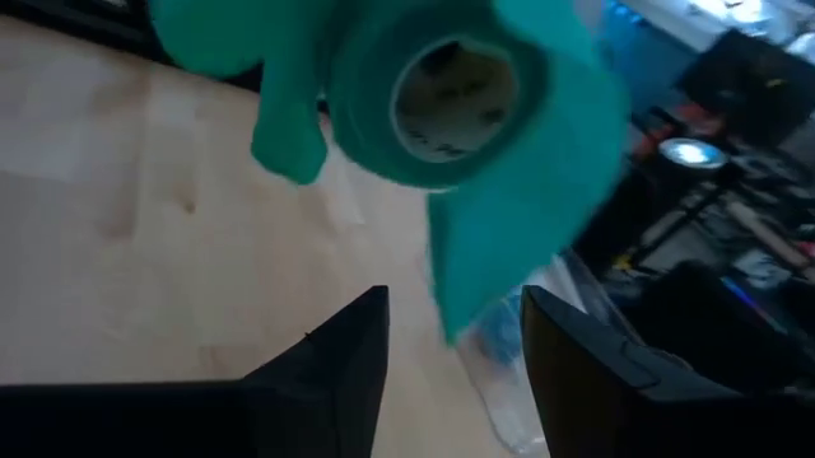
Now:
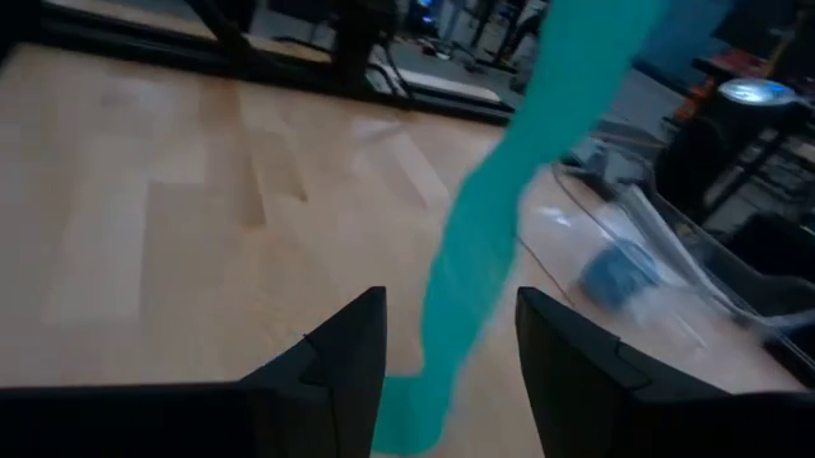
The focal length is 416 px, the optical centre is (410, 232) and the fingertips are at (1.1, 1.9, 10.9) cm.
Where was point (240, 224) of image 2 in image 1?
[98, 232]
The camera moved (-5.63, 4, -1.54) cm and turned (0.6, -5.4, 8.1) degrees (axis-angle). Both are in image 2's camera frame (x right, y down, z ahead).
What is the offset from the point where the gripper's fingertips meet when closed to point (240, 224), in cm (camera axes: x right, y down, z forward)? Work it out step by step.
In image 1: (98, 232)
Lens distortion: small
With the camera's turn undone = (98, 232) rotated by (-0.6, 5.4, -8.1) degrees = (158, 275)
Parallax in x = 158 - 240 = -82 px
Pixels from centre = 158 - 410 = -252 px
Depth = (focal length * move right - pixels from centre * move ahead) / parallax = (416 * (-5.63) - (-252) * (-1.54)) / (-82) = (-2342.08 - 388.08) / (-82) = -2730.16 / (-82) = 33.3 cm
Right of the camera: about -13.8 cm
Down from the camera: about -0.6 cm
From the fingertips = (right, down, depth) - fingertips = (-13.8, -0.6, 33.3) - (1.1, 1.9, 10.9) = (-14.9, -2.5, 22.4) cm
Between the fingers? no
